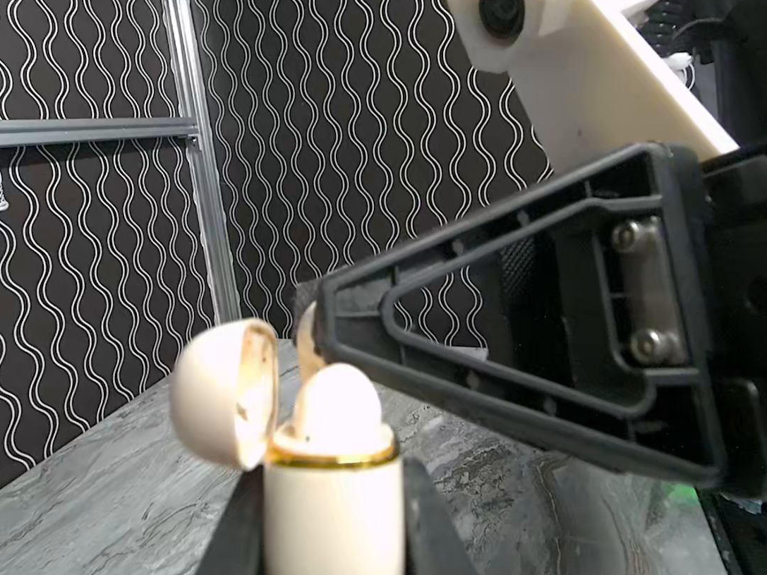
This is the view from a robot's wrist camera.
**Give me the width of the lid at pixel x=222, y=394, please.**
17 mm

